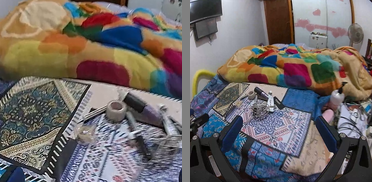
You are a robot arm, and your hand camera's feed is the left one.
the colourful blanket near 131,52 camera depth: 0.496 m
the tape roll near 116,110 grasp width: 0.035 m
point-to-point distance the colourful blanket near 131,52–the tape roll near 116,110: 0.235 m
